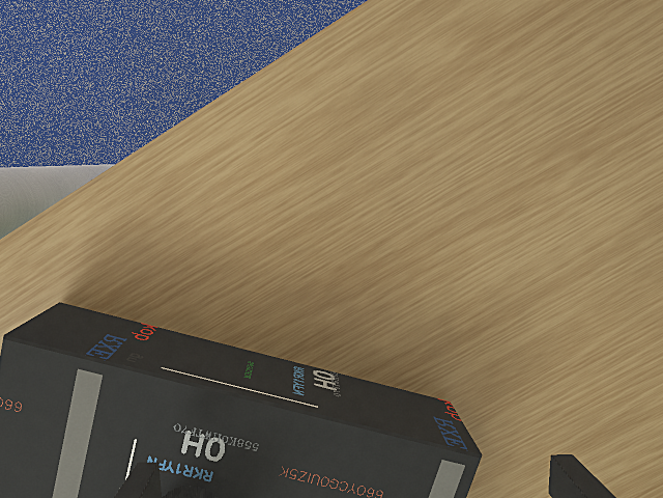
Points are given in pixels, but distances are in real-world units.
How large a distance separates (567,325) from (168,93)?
1.04m

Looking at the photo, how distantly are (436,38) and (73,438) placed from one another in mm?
172

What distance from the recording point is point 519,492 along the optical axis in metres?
0.20

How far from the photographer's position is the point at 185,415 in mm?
144

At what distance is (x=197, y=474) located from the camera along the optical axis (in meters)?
0.15

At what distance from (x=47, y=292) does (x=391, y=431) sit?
13.0 centimetres

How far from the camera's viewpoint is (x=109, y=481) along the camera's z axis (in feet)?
0.48

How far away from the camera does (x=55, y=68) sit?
1.02 m

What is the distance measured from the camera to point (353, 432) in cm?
14.8

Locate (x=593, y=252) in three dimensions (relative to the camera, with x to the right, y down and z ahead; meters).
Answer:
(0.093, 0.001, 0.179)

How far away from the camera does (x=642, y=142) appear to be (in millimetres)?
173

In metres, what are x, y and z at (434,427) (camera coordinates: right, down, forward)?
(0.034, 0.059, 0.161)

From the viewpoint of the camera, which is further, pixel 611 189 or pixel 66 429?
pixel 611 189

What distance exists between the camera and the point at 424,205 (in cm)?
17.2

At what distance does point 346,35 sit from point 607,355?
15.0cm
